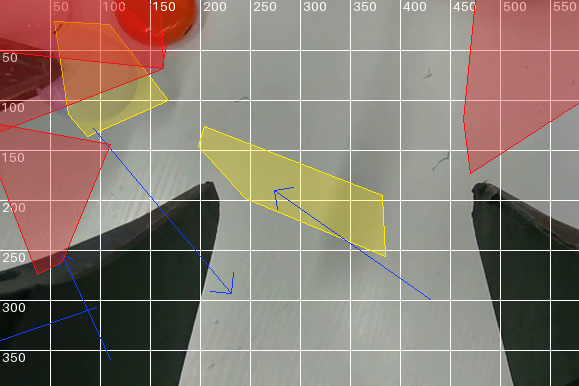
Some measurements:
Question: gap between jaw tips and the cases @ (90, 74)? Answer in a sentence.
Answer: It's 16.0 cm.

